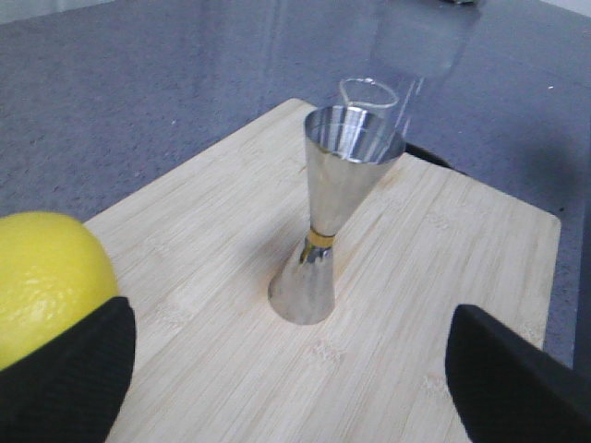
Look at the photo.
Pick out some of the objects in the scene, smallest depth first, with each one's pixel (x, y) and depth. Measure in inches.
- yellow lemon: [54, 271], 7.3 in
- silver metal jigger: [348, 149], 9.0 in
- wooden cutting board: [196, 251], 11.3 in

